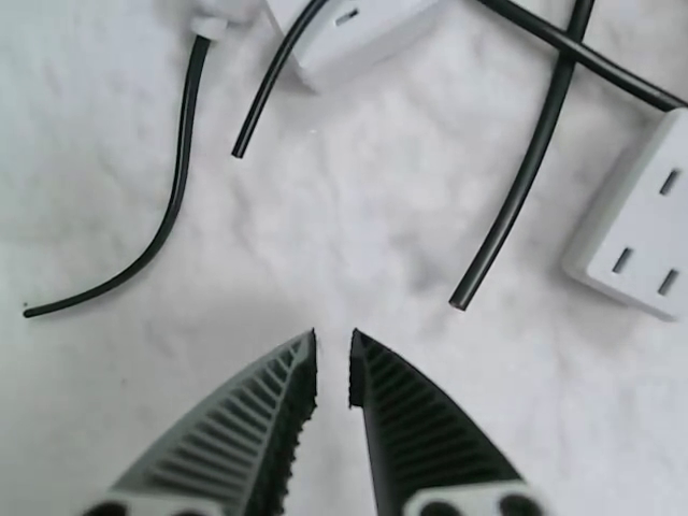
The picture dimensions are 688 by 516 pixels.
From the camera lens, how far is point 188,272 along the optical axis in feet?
0.499

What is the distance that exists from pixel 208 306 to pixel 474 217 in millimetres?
84

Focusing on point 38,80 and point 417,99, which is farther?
point 38,80

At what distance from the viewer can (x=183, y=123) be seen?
0.145 m

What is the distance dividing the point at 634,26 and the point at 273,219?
0.110m

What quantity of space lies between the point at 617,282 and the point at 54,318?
0.550 feet

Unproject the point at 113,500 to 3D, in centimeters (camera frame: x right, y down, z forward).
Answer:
(-3.5, 3.9, 7.8)

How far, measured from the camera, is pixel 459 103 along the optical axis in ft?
0.443

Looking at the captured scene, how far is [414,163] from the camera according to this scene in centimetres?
13.8

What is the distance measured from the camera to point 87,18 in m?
0.154

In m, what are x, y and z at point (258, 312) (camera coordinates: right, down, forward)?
(-0.023, 0.018, 0.149)

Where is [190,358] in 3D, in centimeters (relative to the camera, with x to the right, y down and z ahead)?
(-4.5, 3.3, 15.4)

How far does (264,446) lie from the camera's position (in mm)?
92

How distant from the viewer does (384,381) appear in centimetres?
11.2

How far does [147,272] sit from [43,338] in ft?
0.146

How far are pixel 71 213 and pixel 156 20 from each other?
2.60 inches

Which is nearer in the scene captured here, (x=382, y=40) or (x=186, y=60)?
(x=382, y=40)

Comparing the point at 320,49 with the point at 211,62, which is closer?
the point at 320,49

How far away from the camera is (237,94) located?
0.479 feet

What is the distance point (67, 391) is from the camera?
0.163 meters

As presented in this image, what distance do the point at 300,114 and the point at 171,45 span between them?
0.046 m
